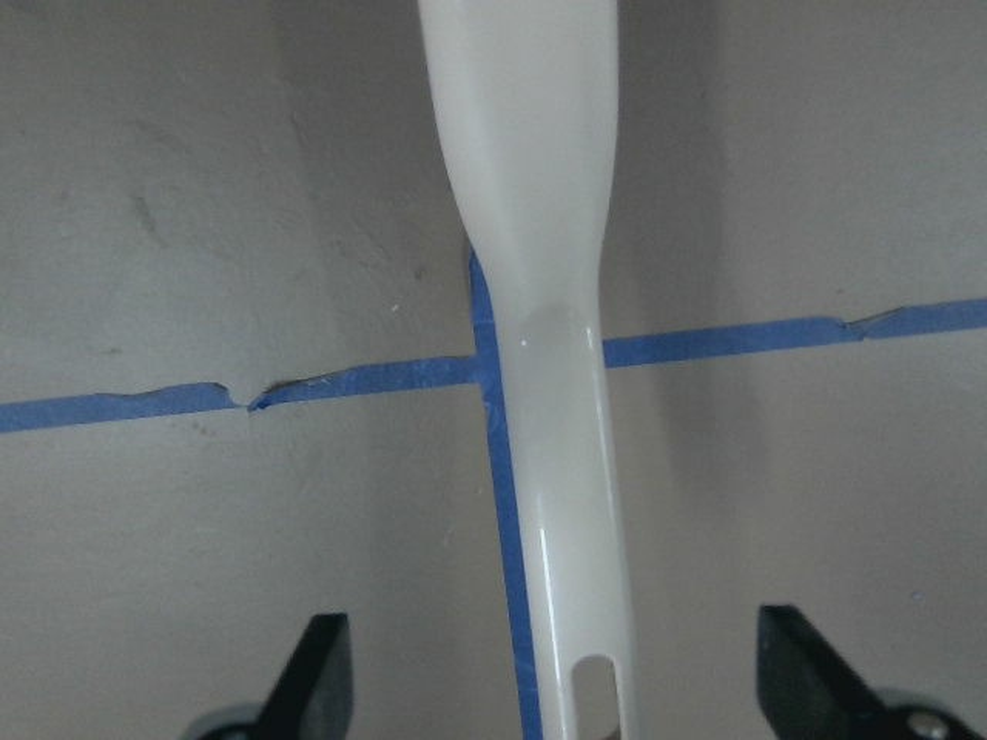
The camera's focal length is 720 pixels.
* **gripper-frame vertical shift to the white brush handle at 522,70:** up: 12.0 cm
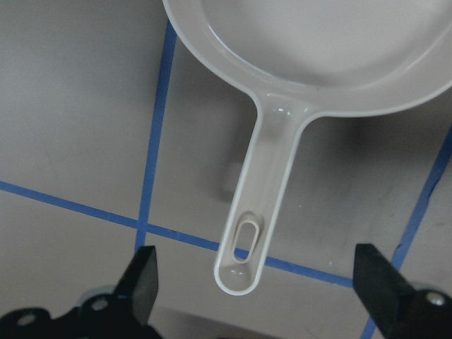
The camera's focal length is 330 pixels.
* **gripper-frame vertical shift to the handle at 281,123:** up: 5.5 cm
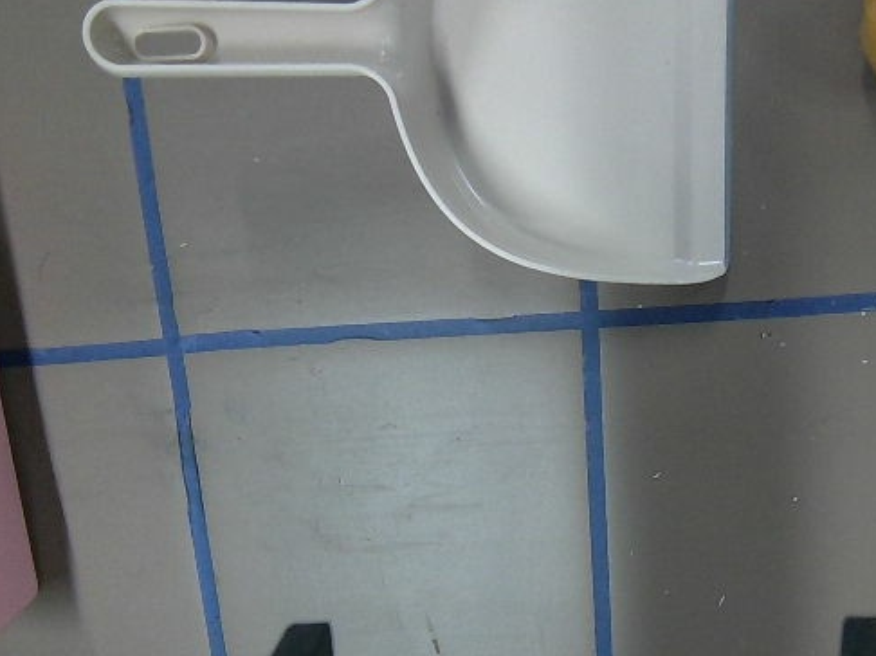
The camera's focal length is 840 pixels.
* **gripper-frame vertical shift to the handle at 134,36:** up: 16.1 cm
